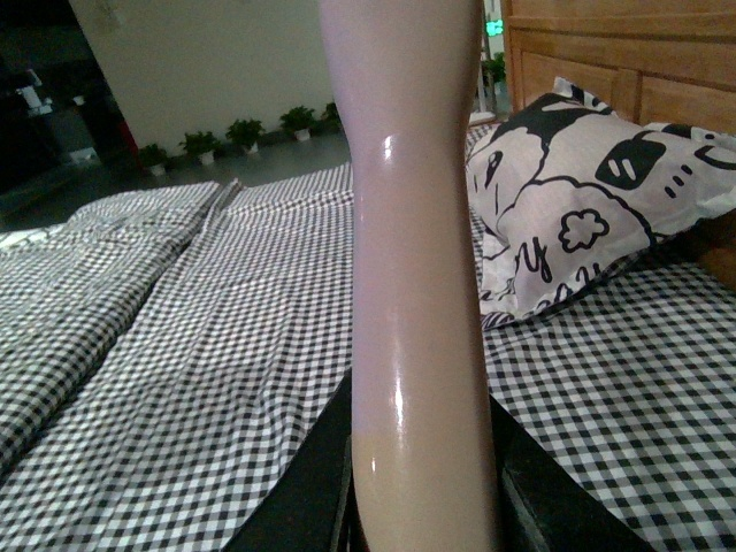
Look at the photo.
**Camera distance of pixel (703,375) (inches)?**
About 20.5 inches from the camera.

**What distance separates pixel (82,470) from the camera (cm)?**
Depth: 61.6 centimeters.

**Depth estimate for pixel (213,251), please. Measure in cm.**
About 120.9 centimeters from the camera.

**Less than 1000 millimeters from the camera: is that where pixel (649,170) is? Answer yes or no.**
Yes.

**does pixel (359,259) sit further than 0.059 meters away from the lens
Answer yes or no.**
Yes.

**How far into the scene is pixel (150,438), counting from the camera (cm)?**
It's 64.1 centimeters away.

